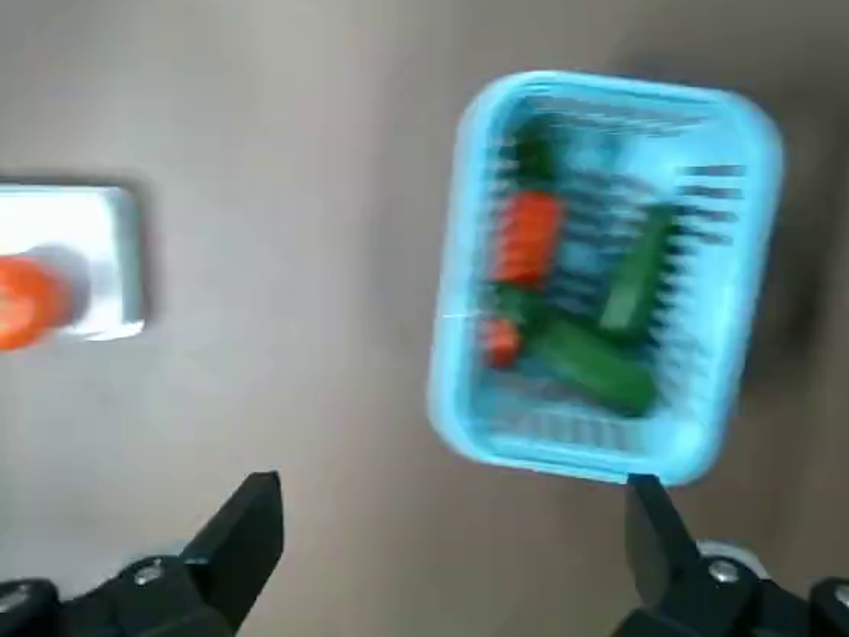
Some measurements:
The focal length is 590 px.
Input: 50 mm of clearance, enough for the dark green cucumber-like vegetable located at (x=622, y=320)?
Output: yep
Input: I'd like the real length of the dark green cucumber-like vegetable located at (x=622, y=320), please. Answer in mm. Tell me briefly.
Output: Best guess, 120 mm.
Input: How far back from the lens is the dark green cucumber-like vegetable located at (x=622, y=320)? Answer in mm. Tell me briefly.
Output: 510 mm.
